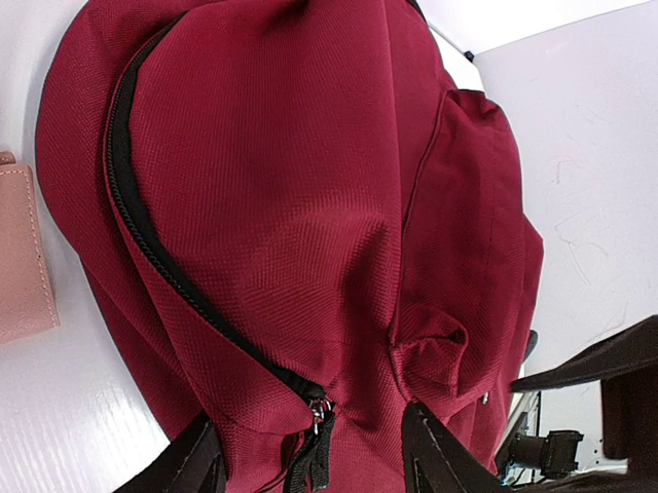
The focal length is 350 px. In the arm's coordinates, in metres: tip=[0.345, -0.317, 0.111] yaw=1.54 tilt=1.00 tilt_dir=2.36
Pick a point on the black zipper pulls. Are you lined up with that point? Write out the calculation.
Black zipper pulls: at (317, 447)
Where the gripper would land if lowered vertically: (302, 412)
Offset right in the image ≈ 0.008 m
Offset up in the image ≈ -0.015 m
Image right, in the arm's axes = (cos(yaw), sin(yaw)) = (cos(1.54), sin(1.54)) = (0.031, 1.000)
Image up, in the arm's axes = (-sin(yaw), cos(yaw)) = (-1.000, 0.031)
Move = offset right * image right + offset up * image up = 0.008 * (0.031, 1.000) + (-0.015) * (-1.000, 0.031) = (0.015, 0.008) m
New position = tip + move = (0.345, -0.317) + (0.015, 0.008) = (0.360, -0.309) m
Distance to move = sqrt(0.015^2 + 0.008^2) = 0.017 m
Lined up (within 0.02 m)? 0.017 < 0.02, so yes
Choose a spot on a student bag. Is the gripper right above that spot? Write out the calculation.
Student bag: at (309, 205)
Where the gripper would land if lowered vertically: (302, 412)
Offset right in the image ≈ 0.003 m
Offset up in the image ≈ 0.066 m
Image right, in the arm's axes = (cos(yaw), sin(yaw)) = (cos(1.54), sin(1.54)) = (0.031, 1.000)
Image up, in the arm's axes = (-sin(yaw), cos(yaw)) = (-1.000, 0.031)
Move = offset right * image right + offset up * image up = 0.003 * (0.031, 1.000) + 0.066 * (-1.000, 0.031) = (-0.066, 0.005) m
New position = tip + move = (0.345, -0.317) + (-0.066, 0.005) = (0.279, -0.312) m
Distance to move = sqrt((-0.066)^2 + 0.005^2) = 0.066 m
Lined up (within 0.02 m)? 0.066 >= 0.02, so no
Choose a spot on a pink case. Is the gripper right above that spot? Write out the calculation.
Pink case: at (21, 258)
Where the gripper would land if lowered vertically: (302, 412)
Offset right in the image ≈ -0.081 m
Offset up in the image ≈ 0.046 m
Image right, in the arm's axes = (cos(yaw), sin(yaw)) = (cos(1.54), sin(1.54)) = (0.031, 1.000)
Image up, in the arm's axes = (-sin(yaw), cos(yaw)) = (-1.000, 0.031)
Move = offset right * image right + offset up * image up = -0.081 * (0.031, 1.000) + 0.046 * (-1.000, 0.031) = (-0.049, -0.080) m
New position = tip + move = (0.345, -0.317) + (-0.049, -0.080) = (0.296, -0.397) m
Distance to move = sqrt((-0.049)^2 + (-0.080)^2) = 0.094 m
Lined up (within 0.02 m)? 0.094 >= 0.02, so no
